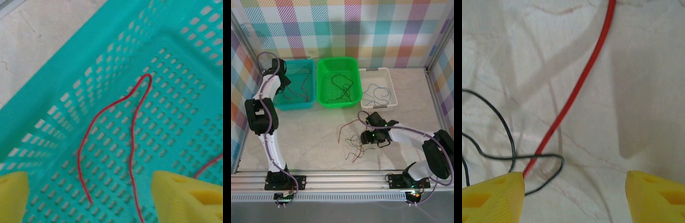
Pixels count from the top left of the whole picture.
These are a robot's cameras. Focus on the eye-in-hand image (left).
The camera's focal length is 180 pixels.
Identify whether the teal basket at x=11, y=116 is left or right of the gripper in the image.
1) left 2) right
1) left
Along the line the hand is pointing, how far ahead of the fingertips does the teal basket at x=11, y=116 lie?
0.9 cm
